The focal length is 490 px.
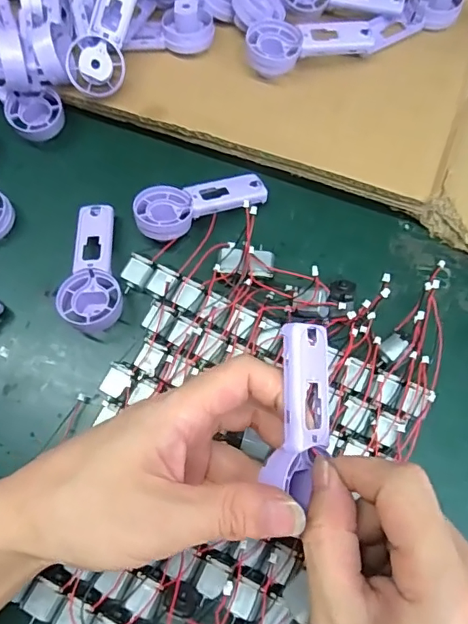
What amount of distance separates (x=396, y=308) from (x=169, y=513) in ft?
0.699

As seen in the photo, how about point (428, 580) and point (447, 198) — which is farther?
point (447, 198)

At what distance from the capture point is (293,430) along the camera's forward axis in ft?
0.704

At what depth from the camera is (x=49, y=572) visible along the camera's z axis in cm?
27.0

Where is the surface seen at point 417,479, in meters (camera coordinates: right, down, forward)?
(0.069, 0.063, 0.184)

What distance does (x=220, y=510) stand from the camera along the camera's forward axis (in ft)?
0.647

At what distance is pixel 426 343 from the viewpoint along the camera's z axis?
1.008ft

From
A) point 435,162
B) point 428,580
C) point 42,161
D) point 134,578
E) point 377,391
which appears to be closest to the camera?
point 428,580

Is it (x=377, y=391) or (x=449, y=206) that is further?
(x=449, y=206)

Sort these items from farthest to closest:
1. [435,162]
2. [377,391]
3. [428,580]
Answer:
[435,162] → [377,391] → [428,580]

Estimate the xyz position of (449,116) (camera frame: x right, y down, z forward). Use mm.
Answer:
(155, -141, 352)

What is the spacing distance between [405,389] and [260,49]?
0.257 metres

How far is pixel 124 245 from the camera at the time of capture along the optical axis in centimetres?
35.0

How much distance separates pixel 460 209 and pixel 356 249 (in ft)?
0.254

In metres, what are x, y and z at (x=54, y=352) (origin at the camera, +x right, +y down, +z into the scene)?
(-0.120, 0.027, 0.327)

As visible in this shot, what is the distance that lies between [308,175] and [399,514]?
0.781 feet

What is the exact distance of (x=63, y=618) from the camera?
0.267 meters

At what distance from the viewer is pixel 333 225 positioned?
0.359m

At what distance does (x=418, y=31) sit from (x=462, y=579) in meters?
0.375

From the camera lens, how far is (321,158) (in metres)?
0.341

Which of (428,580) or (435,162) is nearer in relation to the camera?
(428,580)

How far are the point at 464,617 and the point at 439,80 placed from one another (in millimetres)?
346

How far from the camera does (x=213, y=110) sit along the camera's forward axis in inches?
13.94
